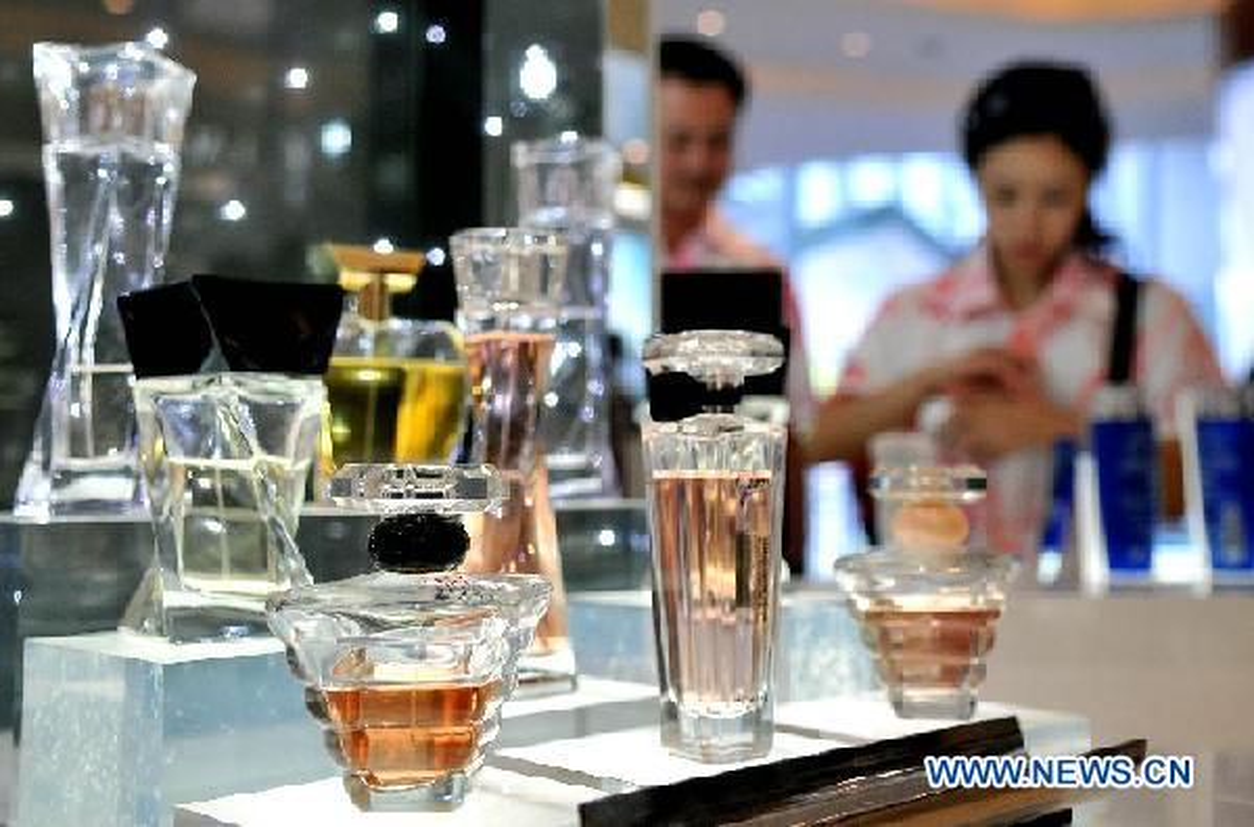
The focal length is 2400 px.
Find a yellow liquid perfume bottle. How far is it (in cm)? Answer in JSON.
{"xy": [389, 370], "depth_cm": 82.9}
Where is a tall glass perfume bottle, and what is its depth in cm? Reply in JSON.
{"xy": [99, 257], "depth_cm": 80.9}
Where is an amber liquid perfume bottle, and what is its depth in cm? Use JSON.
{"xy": [511, 416], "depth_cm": 83.5}
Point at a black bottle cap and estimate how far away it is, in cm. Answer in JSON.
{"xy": [419, 544], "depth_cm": 67.8}
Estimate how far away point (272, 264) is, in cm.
91.2
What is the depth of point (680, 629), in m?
0.757
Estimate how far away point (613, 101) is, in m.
1.056
